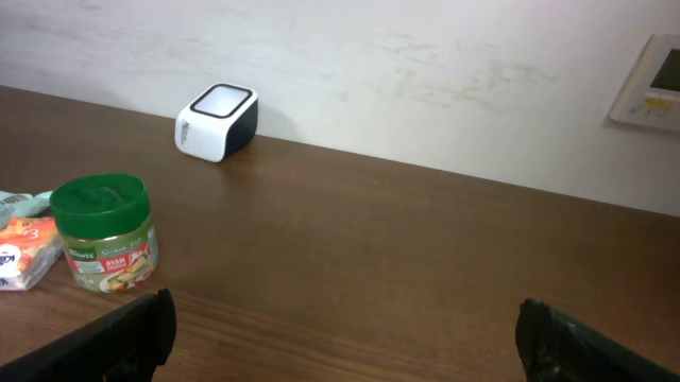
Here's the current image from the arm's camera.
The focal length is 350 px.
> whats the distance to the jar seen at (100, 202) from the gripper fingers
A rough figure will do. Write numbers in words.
two hundred fifty-four millimetres
